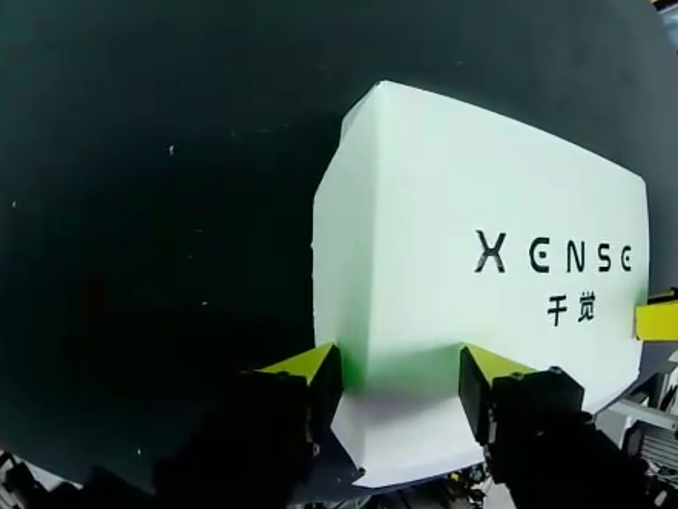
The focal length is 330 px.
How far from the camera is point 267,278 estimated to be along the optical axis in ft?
0.434

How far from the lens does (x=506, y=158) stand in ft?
0.350

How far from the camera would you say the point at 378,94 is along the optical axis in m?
0.098

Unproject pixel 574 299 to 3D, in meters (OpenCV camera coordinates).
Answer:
(0.105, 0.023, 0.118)

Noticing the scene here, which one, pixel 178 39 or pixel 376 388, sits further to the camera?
pixel 178 39

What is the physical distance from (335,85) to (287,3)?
2.21 inches

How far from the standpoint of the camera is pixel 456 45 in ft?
0.488

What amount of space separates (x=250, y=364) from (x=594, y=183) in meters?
0.184

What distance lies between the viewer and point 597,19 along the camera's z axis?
18.8 cm

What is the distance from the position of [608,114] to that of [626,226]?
5.18 inches

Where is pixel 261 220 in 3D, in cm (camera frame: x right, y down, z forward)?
(-3.2, -1.4, 13.1)

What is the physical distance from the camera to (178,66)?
0.391 feet

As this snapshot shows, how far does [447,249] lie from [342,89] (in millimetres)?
90

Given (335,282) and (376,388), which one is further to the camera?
(335,282)

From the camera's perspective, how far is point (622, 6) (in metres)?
0.210

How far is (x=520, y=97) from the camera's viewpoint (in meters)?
0.159

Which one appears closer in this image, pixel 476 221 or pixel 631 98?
pixel 476 221

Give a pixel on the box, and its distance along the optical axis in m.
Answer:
(476, 223), 0.103 m
